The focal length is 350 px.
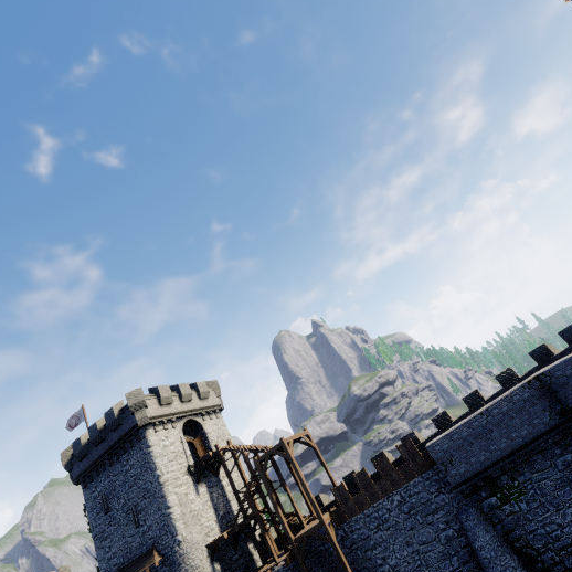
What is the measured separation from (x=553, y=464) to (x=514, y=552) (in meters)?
5.53

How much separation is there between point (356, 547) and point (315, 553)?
126 inches

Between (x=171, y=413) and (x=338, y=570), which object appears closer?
(x=338, y=570)

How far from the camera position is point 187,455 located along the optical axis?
3318cm

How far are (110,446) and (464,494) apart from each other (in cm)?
2875

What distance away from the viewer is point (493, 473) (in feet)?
69.6

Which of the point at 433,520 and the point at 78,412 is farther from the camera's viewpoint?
the point at 78,412

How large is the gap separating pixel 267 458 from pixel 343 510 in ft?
21.5

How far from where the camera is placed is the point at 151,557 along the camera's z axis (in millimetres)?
28835

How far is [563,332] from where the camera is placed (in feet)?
73.6

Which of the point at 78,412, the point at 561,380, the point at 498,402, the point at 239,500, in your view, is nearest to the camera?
the point at 561,380

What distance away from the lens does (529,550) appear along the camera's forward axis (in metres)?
20.2

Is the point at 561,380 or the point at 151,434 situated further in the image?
the point at 151,434

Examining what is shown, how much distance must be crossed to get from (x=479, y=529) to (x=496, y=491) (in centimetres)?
230

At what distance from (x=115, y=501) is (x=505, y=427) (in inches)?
1244

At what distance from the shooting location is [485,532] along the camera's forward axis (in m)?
20.8

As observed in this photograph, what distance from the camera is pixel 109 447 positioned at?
33154 mm

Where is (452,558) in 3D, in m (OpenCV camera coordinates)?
(10.21, 16.46, 22.04)

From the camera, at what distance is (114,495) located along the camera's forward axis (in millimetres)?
32567

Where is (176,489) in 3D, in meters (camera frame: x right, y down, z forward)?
(-8.86, 16.49, 30.43)

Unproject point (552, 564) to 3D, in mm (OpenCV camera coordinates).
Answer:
(14691, 15184, 19579)

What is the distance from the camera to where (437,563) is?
2239 centimetres

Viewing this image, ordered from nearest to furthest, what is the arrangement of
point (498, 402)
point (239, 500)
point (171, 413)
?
1. point (498, 402)
2. point (239, 500)
3. point (171, 413)
